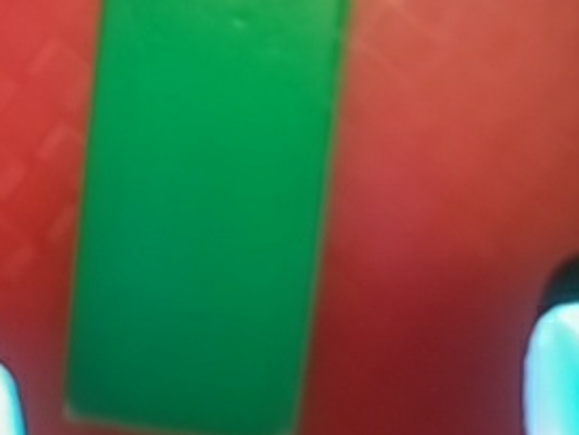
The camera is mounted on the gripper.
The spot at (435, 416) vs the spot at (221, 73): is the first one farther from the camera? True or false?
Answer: true
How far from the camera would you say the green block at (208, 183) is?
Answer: The green block at (208, 183) sits about 0.084m away.
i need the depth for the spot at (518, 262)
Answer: Roughly 0.099m.
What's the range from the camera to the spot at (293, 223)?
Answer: Depth: 0.085m.
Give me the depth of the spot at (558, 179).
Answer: The spot at (558, 179) sits about 0.097m away.
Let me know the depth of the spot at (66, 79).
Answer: Its depth is about 0.094m.
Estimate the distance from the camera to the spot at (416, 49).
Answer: The spot at (416, 49) sits about 0.093m away.
